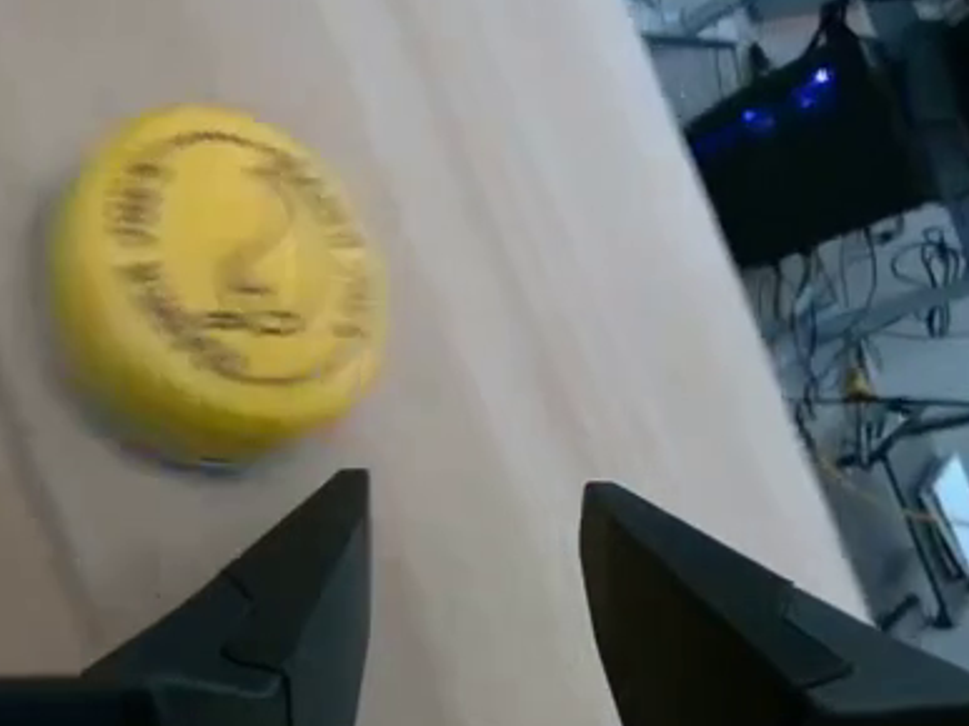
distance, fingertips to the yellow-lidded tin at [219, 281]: 0.05 meters
